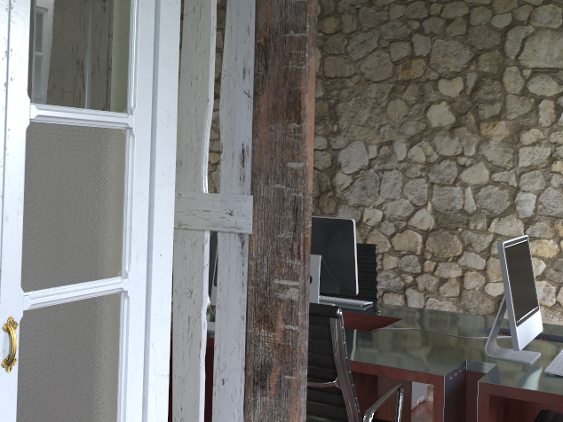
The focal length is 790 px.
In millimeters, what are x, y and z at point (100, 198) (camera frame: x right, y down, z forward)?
(-460, -33, 1990)

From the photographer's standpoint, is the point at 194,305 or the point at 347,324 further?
the point at 347,324

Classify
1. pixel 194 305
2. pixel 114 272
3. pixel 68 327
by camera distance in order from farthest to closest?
pixel 194 305 → pixel 114 272 → pixel 68 327

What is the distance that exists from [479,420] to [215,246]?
1738 millimetres

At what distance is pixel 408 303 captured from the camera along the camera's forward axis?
17.2 ft

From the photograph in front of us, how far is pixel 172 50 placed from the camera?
2173mm

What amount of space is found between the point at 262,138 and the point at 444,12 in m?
3.04

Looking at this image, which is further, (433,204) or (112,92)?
(433,204)

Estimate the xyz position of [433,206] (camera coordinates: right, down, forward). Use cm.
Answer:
(98, -3, 513)

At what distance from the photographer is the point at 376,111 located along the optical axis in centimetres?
528

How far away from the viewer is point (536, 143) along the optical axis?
15.8 ft

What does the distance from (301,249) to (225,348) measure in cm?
42

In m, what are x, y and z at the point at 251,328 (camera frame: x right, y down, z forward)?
(-0.09, 0.36, 2.45)

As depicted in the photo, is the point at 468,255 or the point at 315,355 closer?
the point at 315,355

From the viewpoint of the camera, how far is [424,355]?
3263mm

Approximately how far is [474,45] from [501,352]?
2.32 meters

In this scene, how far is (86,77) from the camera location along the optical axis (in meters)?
1.91

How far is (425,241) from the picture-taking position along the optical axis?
16.9ft

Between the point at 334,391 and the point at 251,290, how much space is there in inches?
22.8

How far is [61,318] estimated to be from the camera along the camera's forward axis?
1.90 metres

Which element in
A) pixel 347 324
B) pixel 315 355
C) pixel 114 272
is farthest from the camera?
pixel 347 324

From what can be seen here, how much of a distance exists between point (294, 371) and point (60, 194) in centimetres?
92

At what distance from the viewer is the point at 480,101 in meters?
4.95
